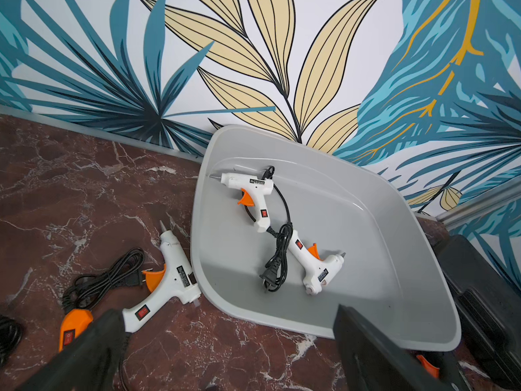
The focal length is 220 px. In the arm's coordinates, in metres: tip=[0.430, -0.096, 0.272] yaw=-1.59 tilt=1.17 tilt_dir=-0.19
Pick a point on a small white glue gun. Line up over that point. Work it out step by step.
Small white glue gun: pixel (255, 187)
Spot straight below the gripper: (154, 358)
Error right in the image ≈ 0.130 m
Error up in the image ≈ 0.249 m
Image right, in the arm's axes = (cos(yaw), sin(yaw)) = (cos(-1.59), sin(-1.59)) = (-0.019, -1.000)
Image up, in the arm's axes = (-sin(yaw), cos(yaw)) = (1.000, -0.019)
Move = error right × image right + error up × image up = 0.130 × (-0.019, -1.000) + 0.249 × (1.000, -0.019) = (0.247, -0.135) m
New position = tip + move = (0.430, -0.096) + (0.247, -0.135) = (0.677, -0.231) m
Length of the move = √(0.247² + (-0.135)²) = 0.281 m
Lined up before moving (within 0.02 m)? 0.281 ≥ 0.02, so no
